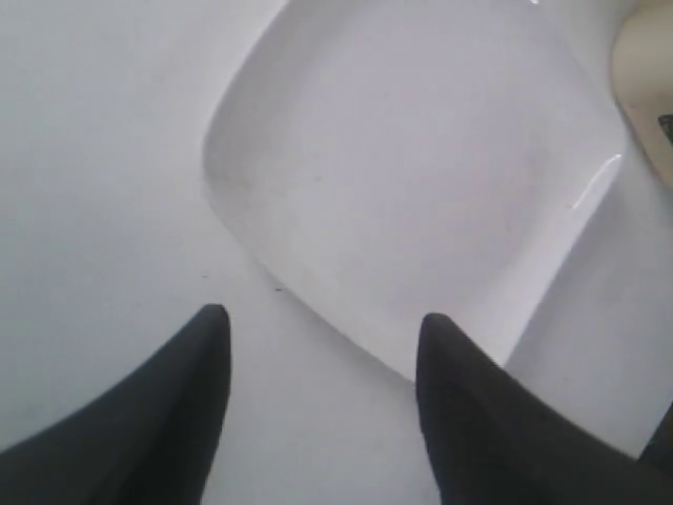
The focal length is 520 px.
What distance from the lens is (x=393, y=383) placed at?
0.322m

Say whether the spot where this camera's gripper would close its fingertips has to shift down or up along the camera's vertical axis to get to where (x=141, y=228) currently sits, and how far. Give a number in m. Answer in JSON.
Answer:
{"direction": "up", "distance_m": 0.032}

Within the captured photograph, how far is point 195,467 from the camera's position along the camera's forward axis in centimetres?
8.3

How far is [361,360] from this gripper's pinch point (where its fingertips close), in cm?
19.8

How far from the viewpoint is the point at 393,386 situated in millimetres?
322

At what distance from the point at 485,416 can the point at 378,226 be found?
0.771ft

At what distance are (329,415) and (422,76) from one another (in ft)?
0.711

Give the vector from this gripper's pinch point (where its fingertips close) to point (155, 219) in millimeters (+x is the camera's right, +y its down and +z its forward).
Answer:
(-87, -37, 132)

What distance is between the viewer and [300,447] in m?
0.294

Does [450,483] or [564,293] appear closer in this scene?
[450,483]

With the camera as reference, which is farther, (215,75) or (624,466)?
(215,75)

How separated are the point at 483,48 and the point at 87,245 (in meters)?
0.276

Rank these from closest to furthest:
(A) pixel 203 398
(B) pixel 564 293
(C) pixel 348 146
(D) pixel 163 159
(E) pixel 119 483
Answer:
(E) pixel 119 483 → (A) pixel 203 398 → (D) pixel 163 159 → (C) pixel 348 146 → (B) pixel 564 293

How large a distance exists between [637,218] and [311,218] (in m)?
0.289

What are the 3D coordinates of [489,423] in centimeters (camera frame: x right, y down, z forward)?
(2.4, 3.0, 8.1)

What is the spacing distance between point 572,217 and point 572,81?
10.0 centimetres

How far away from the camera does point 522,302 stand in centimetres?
36.4

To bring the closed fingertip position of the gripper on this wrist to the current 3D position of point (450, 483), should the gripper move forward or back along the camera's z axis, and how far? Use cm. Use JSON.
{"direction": "back", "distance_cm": 2.4}

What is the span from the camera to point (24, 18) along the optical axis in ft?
0.778

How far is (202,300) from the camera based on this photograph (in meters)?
0.265

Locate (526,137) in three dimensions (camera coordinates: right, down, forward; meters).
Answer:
(0.136, -0.065, 0.371)

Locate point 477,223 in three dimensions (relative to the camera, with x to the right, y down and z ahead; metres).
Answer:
(0.096, -0.004, 0.351)

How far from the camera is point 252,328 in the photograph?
28.0cm

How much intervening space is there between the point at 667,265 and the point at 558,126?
166 mm

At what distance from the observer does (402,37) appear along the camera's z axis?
0.328 metres

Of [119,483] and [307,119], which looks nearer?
[119,483]

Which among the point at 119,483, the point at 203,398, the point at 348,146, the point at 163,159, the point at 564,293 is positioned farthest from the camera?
the point at 564,293
